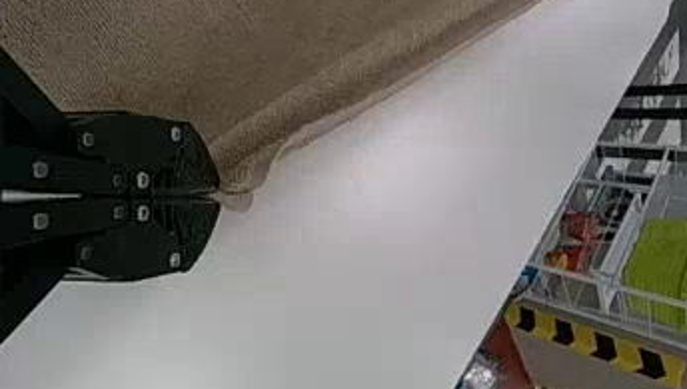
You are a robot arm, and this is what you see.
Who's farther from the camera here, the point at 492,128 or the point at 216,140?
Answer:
point at 492,128
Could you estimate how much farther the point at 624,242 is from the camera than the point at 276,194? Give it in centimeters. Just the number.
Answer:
162.4
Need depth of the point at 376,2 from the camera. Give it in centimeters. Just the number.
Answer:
33.2
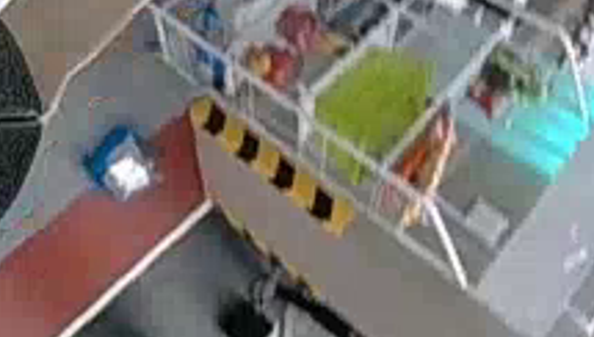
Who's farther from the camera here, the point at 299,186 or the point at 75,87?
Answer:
point at 299,186
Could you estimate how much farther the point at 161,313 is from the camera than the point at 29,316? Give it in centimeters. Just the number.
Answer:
119.8
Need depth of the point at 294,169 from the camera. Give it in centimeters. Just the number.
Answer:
235.5
